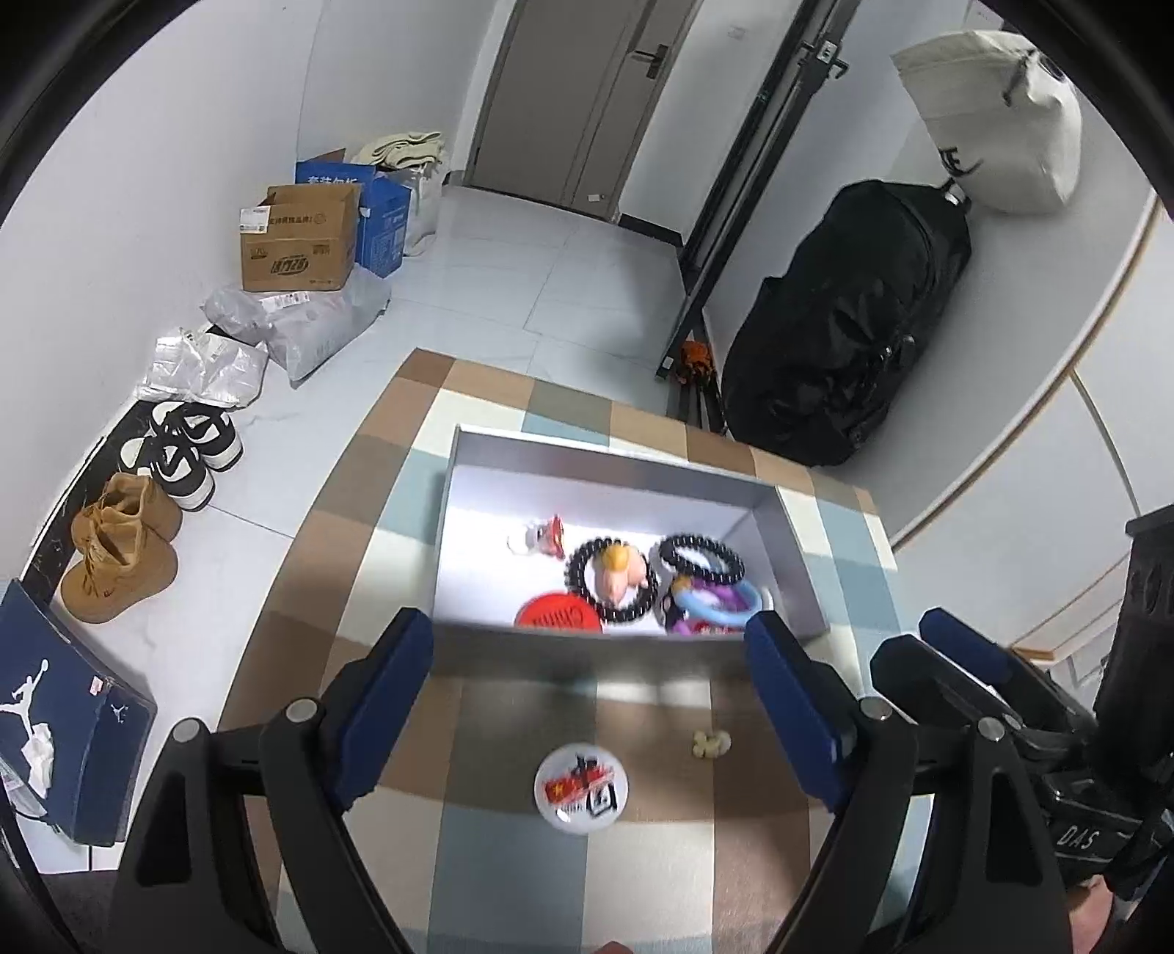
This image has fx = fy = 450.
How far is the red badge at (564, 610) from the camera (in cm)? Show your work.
True size ≈ 3.6 cm
Edge pixels: (522, 608), (595, 613)
Apparent size = sqrt((595 - 522)^2 + (613 - 608)^2) = 73 px
Depth = focal length * true size / apparent size = 450 * 3.6 / 73 = 22.2 cm
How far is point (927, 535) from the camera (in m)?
0.449
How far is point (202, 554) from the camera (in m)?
0.530
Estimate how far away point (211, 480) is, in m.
0.581
